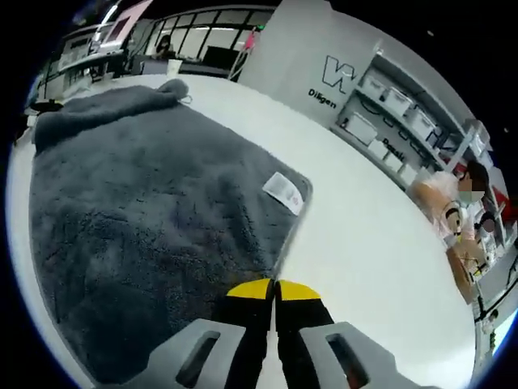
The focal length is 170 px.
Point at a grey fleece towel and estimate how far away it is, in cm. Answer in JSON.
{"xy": [154, 218], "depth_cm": 10.9}
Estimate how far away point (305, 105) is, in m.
2.23
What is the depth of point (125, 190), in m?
0.11
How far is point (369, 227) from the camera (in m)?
0.25
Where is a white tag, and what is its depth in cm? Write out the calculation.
Location: (278, 186)
Opposite edges: (268, 179), (302, 205)
Size in pixels = √((302 - 268)² + (205 - 179)²) = 43 px
True size ≈ 5.1 cm
Distance = focal length × true size / size in pixels = 170 × 5.1 / 43 = 20.2 cm
